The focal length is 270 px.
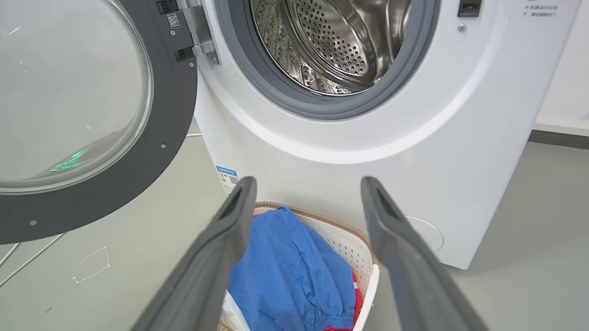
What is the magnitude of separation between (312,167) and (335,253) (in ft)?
0.57

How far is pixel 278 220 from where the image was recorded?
512 millimetres

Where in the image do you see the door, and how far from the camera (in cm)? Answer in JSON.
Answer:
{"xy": [171, 101], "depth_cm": 47.3}

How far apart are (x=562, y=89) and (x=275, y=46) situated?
833 millimetres

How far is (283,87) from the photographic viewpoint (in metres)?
0.50

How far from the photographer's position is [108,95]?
1.349 ft

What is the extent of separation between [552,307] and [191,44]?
809 mm

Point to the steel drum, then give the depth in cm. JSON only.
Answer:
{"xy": [333, 33], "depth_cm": 74.5}

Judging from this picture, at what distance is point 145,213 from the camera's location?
0.83 metres

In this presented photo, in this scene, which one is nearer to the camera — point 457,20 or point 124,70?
point 457,20

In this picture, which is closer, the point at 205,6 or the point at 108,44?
the point at 108,44

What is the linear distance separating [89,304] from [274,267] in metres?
0.48

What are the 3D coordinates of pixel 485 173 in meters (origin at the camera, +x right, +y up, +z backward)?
(0.275, -0.011, -0.368)

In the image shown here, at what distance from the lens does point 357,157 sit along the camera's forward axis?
471 millimetres

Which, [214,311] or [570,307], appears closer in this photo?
[214,311]

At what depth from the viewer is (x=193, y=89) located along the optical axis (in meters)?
0.49

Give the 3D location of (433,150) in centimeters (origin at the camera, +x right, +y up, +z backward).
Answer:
(20.6, 2.2, -38.6)

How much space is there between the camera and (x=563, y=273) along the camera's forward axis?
1.611ft

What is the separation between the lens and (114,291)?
2.038 feet
